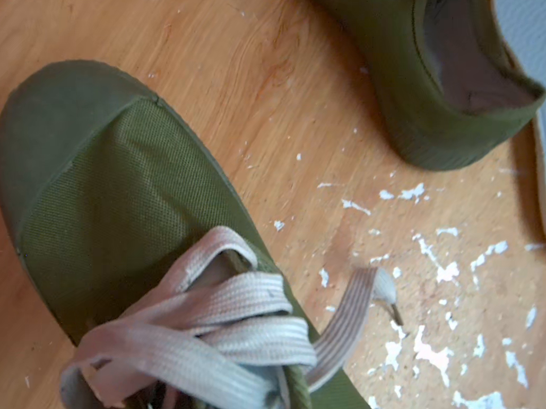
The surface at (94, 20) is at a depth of 26.6 centimeters.
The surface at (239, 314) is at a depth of 9.9 centimeters.
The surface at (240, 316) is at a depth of 9.9 centimeters.
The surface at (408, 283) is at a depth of 26.7 centimeters.
